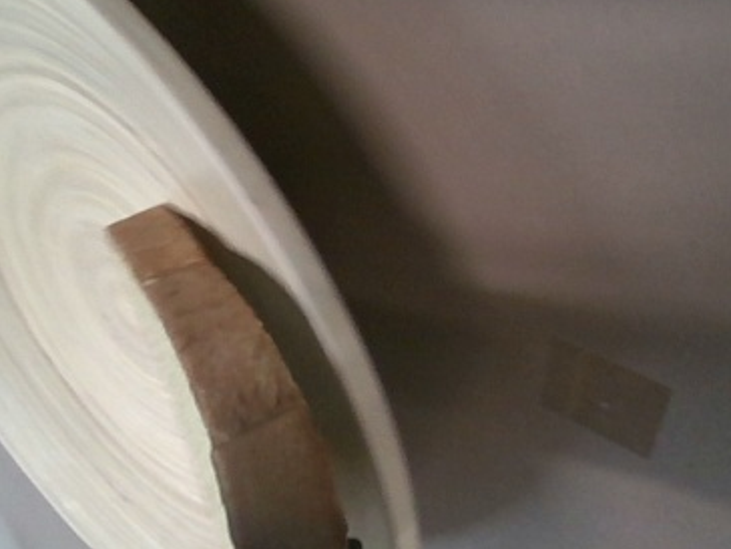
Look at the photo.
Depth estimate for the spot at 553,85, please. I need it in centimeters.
~15 cm

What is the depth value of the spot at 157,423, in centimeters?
~32 cm

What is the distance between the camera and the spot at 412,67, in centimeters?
~17 cm

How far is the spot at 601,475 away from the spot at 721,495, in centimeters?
~3 cm

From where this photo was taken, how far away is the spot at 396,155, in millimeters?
~189 mm

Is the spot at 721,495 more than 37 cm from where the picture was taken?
nope

